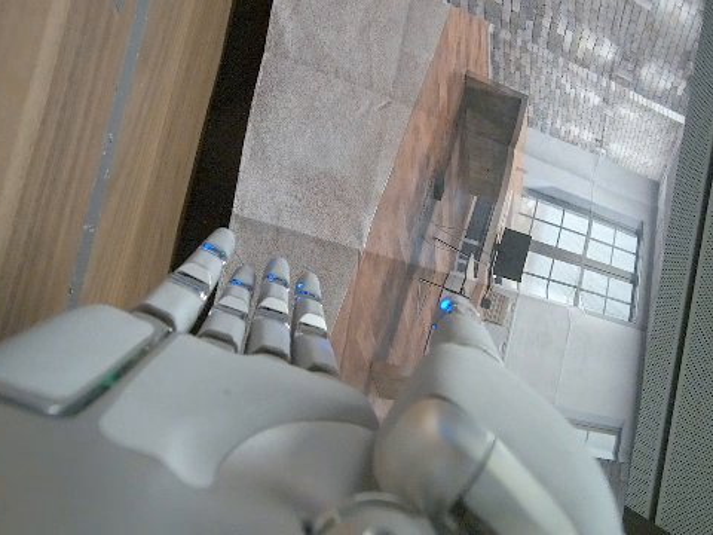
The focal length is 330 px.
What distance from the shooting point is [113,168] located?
24.2cm

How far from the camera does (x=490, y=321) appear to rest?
56.7 centimetres

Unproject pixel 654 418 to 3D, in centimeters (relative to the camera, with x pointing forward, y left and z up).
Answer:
(119.8, -101.3, -47.9)

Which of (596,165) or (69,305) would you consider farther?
(596,165)

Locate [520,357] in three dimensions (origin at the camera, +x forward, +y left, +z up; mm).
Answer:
(585, -279, -143)

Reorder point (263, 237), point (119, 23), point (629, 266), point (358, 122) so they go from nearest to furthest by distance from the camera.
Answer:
point (119, 23)
point (263, 237)
point (358, 122)
point (629, 266)

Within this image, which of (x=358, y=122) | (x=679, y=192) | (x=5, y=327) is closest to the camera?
(x=5, y=327)

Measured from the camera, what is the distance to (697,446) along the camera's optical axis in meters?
1.089

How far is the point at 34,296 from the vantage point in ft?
0.595

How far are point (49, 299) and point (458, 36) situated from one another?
61.3 centimetres

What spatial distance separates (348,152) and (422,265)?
19.8cm

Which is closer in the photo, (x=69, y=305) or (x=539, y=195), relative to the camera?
(x=69, y=305)

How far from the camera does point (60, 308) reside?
0.209 metres

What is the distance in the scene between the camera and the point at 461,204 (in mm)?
549

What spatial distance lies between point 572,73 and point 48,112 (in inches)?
28.94

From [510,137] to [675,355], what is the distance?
1.117m

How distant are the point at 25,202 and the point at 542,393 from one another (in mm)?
705

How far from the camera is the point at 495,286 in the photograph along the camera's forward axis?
569 mm

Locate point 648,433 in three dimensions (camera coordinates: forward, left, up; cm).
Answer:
(120.4, -100.0, -53.0)

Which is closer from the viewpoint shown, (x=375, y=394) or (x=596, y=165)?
(x=375, y=394)

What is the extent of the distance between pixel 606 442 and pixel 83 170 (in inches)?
33.58

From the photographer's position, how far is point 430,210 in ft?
1.750

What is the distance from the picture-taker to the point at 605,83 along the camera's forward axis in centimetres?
63.1
